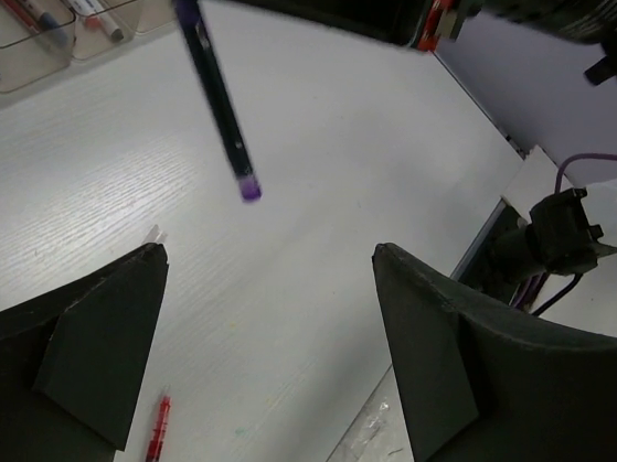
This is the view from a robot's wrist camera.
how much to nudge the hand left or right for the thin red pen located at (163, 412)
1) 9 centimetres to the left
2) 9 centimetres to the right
1) 9 centimetres to the left
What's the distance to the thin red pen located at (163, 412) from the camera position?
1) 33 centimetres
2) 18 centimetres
1) 33 centimetres
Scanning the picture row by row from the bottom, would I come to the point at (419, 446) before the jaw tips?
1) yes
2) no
1) yes
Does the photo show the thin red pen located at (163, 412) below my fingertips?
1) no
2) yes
2) yes
